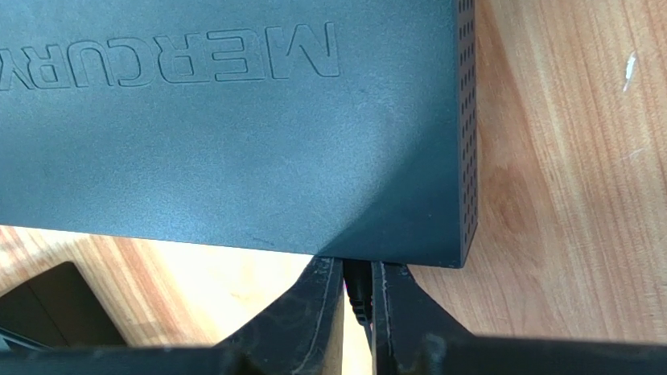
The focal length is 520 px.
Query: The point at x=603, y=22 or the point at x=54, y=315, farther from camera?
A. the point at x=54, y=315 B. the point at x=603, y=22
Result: A
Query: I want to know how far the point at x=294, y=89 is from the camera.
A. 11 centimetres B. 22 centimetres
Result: A
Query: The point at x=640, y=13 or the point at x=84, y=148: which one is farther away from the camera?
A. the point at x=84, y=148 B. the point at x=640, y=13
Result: A
